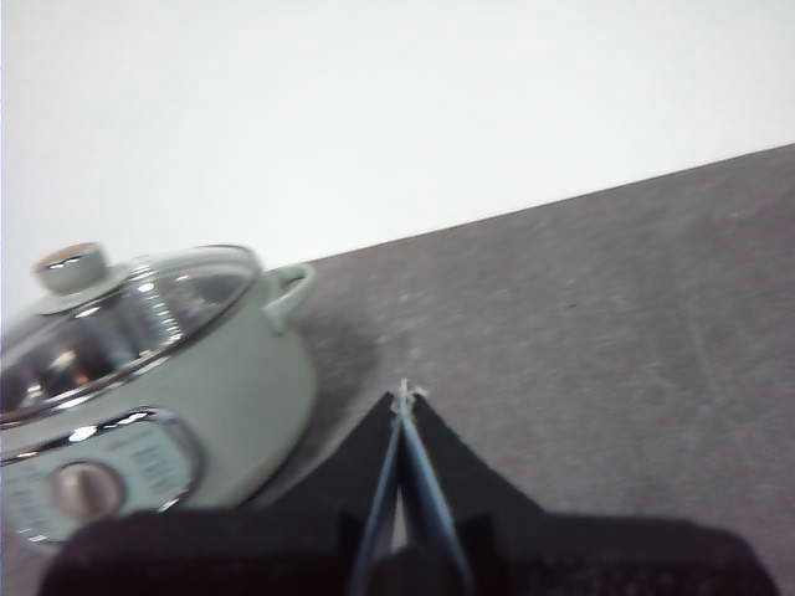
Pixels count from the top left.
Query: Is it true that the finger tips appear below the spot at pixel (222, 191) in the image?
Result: yes
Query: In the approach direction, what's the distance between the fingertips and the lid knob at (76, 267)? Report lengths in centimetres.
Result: 31.1
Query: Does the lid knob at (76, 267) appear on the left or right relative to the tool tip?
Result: left
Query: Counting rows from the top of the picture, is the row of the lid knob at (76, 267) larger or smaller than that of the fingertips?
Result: smaller
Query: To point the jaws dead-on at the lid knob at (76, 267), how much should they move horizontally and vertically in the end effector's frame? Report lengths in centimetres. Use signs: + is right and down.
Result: -26.2, 6.8
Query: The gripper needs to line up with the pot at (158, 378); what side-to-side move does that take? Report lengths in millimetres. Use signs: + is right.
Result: -147
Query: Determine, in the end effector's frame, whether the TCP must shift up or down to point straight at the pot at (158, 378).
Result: down
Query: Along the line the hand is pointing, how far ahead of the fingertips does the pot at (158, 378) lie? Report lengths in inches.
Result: 7.0
